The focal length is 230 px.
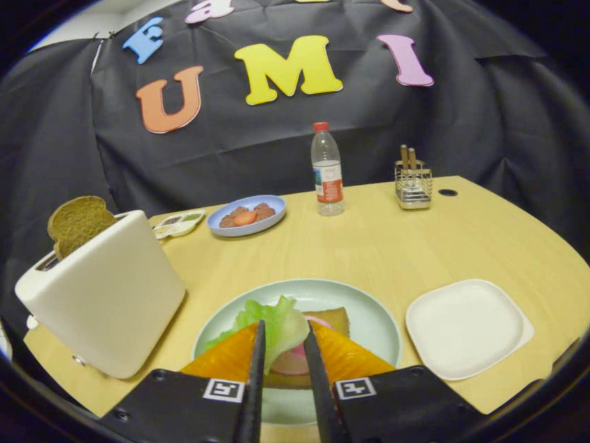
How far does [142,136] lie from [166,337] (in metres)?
0.889

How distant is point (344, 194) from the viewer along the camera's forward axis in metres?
0.681

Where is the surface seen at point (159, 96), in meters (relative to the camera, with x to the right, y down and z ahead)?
(-0.553, -0.589, 0.652)

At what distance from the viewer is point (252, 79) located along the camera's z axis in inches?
25.90

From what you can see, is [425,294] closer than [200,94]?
Yes

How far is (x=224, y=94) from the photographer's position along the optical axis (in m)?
0.681

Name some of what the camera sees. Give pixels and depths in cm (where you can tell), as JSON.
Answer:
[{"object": "green plate", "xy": [375, 317], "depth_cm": 20.5}, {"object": "bread", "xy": [335, 318], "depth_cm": 20.1}, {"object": "lettuce leaf", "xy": [275, 324]}]

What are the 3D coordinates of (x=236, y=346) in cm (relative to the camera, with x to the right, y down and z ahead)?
(-3.1, 7.8, 10.1)

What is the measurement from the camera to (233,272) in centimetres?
37.0

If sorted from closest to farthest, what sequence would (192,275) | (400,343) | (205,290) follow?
(400,343) → (205,290) → (192,275)

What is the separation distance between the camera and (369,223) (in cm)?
45.9

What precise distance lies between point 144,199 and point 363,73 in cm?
106.8

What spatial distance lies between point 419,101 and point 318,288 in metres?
0.866

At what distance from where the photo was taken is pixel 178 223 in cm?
62.2

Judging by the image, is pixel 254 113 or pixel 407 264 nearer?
pixel 407 264

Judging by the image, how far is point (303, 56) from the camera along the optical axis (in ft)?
2.000

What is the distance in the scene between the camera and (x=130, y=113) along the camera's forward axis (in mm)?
655

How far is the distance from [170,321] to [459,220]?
564mm
